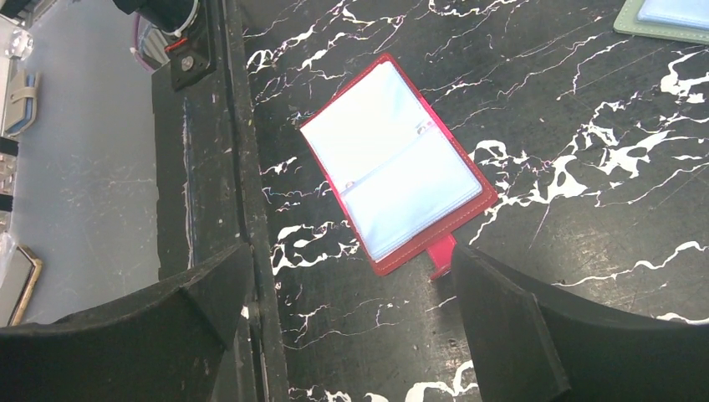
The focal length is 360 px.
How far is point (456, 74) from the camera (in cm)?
28.1
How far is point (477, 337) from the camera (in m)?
0.11
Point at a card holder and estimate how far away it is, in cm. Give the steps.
Pixel: (420, 186)
Opposite edges: (355, 227), (460, 157)
Size in pixels = sqrt((460 - 355)**2 + (227 - 157)**2) = 126 px
True size ~ 9.4 cm
Distance = focal length * true size / size in pixels = 360 * 9.4 / 126 = 26.9 cm
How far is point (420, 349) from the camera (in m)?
0.25
